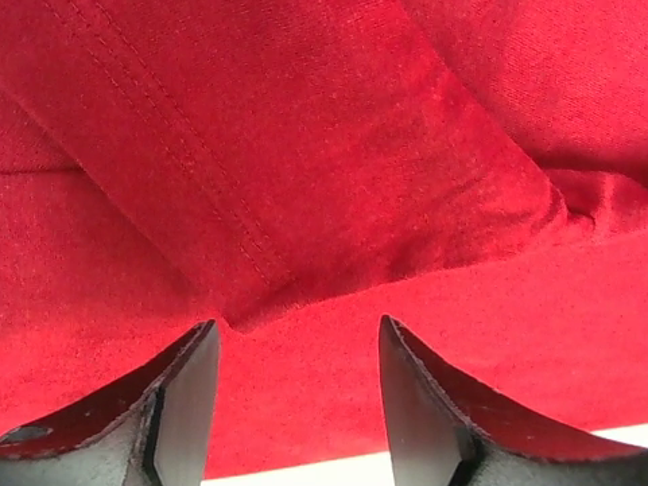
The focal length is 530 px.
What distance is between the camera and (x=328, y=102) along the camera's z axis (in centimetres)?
13.2

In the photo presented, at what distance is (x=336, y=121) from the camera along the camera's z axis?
13.5 centimetres

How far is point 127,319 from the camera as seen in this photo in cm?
14.9

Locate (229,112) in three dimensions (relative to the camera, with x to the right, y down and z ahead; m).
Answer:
(-0.022, -0.031, 0.125)

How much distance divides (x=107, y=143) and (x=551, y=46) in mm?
121

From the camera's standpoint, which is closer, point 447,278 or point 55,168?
point 55,168

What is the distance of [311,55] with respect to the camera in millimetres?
124

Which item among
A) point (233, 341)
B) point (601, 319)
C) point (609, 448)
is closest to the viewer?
point (609, 448)

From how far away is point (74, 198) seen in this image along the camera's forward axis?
0.125 meters

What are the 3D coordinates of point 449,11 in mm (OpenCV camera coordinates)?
(31, -57, 135)

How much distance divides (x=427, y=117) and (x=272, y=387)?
0.105 m

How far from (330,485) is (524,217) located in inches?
6.14

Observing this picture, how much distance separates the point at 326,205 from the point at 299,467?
13.3cm

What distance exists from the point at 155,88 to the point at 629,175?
0.158 meters

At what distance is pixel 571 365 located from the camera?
0.248 metres

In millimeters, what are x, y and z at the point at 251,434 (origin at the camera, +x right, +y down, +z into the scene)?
(-28, 72, 196)

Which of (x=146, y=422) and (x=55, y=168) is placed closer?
(x=146, y=422)

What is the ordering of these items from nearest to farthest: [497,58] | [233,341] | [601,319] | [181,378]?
[181,378], [497,58], [233,341], [601,319]

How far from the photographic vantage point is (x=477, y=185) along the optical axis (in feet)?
0.502

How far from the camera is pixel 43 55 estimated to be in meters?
0.107

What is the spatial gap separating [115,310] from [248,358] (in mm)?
49

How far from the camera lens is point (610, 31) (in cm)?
15.6

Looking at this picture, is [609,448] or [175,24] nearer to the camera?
[609,448]
